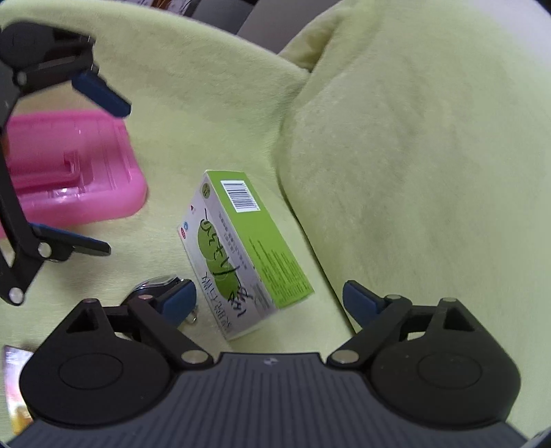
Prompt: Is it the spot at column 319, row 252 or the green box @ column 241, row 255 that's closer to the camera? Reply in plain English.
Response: Going with the green box @ column 241, row 255.

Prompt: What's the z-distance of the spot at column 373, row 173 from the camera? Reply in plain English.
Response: I'd say 10.5 inches.

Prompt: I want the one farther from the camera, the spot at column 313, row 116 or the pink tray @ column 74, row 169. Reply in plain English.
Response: I'd go with the spot at column 313, row 116.

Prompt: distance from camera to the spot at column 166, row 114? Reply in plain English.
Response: Its depth is about 13.4 inches.

